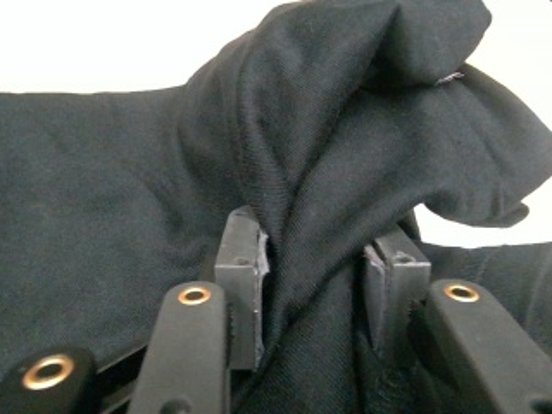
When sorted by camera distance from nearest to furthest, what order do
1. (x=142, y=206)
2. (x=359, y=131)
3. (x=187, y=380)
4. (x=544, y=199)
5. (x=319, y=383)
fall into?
1. (x=187, y=380)
2. (x=319, y=383)
3. (x=359, y=131)
4. (x=142, y=206)
5. (x=544, y=199)

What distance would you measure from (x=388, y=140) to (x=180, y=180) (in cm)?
7.8

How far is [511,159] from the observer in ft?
0.390

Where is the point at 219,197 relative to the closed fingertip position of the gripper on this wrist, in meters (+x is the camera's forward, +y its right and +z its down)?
(0.011, -0.026, -0.010)

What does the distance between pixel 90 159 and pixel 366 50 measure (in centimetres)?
11.4

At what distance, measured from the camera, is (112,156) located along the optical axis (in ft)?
0.494

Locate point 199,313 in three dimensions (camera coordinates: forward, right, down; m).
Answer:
(0.062, -0.013, 0.017)

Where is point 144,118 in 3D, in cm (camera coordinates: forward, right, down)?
(16.4, -5.8, -3.9)

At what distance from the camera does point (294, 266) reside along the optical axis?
0.080 metres

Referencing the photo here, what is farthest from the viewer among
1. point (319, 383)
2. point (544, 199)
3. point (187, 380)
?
point (544, 199)

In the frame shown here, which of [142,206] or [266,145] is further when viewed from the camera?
[142,206]

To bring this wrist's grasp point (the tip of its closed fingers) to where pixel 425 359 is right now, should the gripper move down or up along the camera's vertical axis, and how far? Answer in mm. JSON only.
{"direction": "down", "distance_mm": 20}

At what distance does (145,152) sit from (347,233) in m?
0.102

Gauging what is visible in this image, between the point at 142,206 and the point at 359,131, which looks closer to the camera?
the point at 359,131

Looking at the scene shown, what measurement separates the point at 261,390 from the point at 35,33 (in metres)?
0.262

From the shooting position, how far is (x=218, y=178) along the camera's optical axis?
12.4 cm

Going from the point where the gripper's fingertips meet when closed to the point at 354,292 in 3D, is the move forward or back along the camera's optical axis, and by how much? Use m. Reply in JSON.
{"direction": "back", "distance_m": 0.031}

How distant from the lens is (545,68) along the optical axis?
26.4 cm

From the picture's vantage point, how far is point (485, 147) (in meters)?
0.116

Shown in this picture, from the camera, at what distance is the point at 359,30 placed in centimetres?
8.8

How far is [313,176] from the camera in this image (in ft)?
0.280

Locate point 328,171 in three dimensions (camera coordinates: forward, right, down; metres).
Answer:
(0.086, 0.012, -0.008)

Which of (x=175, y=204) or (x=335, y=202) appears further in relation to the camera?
(x=175, y=204)

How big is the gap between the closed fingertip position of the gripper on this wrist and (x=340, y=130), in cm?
3.3

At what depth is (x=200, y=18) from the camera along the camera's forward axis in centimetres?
25.4

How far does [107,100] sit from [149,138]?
32 mm

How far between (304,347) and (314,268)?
16 millimetres
